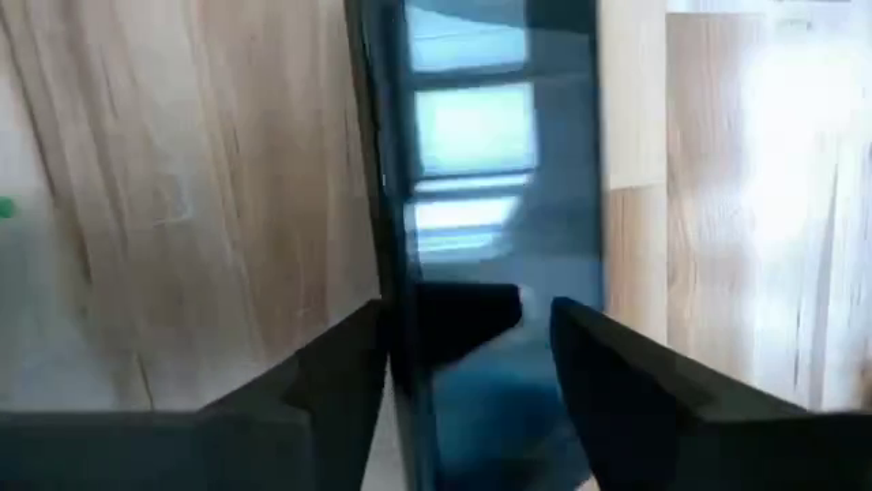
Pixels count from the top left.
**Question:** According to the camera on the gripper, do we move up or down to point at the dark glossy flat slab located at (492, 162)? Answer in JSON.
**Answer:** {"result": "up"}

